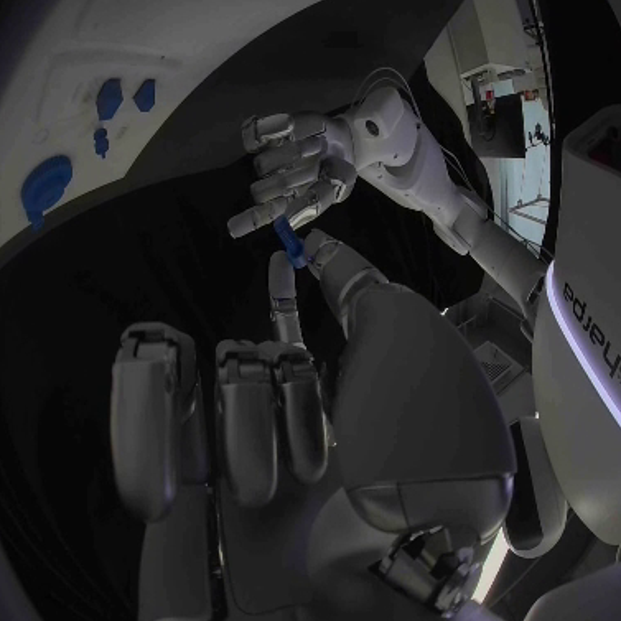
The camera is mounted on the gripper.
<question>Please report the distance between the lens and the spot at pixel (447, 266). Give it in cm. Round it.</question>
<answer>Roughly 131 centimetres from the viewpoint.</answer>
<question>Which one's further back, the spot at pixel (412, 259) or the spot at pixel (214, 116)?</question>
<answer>The spot at pixel (412, 259), I'd say.</answer>
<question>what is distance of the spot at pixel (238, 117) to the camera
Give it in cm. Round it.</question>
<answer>Roughly 34 centimetres from the viewpoint.</answer>
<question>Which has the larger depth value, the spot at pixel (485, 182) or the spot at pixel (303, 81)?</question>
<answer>The spot at pixel (485, 182).</answer>
